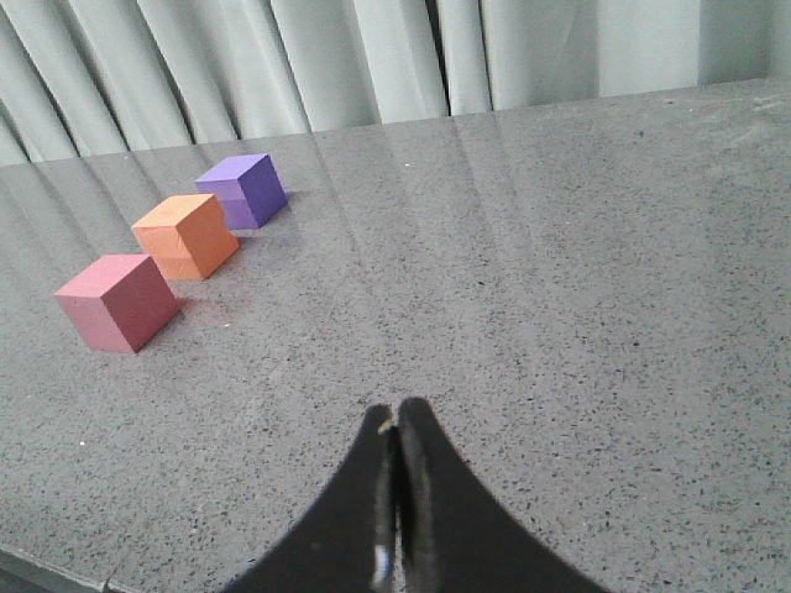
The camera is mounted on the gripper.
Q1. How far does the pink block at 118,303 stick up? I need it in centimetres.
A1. 6.0 cm

